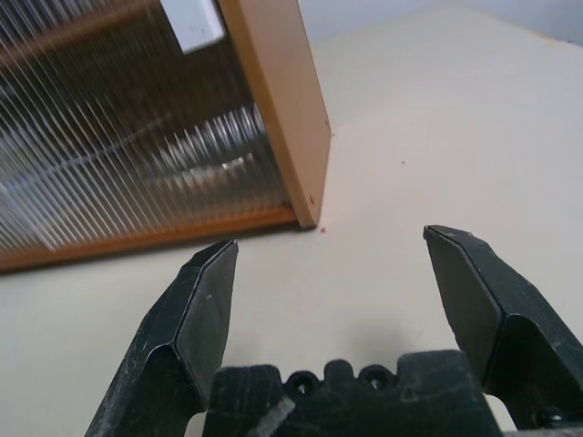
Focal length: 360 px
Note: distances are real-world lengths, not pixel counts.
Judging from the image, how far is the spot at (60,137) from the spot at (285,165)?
0.14 meters
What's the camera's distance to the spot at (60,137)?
0.22 meters
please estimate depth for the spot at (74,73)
0.19 meters
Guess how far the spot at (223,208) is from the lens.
0.24 meters
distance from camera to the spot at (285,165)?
0.21 meters
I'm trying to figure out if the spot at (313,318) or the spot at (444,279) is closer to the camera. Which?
the spot at (444,279)
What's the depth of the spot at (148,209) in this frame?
0.25 meters
